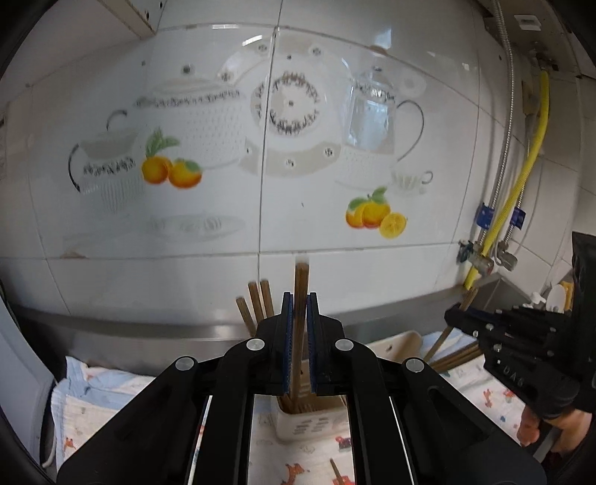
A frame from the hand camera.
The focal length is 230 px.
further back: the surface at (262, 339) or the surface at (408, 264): the surface at (408, 264)
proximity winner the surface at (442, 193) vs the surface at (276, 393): the surface at (276, 393)
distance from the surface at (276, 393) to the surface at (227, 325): 10 inches
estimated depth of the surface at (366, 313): 13 inches
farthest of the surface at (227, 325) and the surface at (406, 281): the surface at (406, 281)
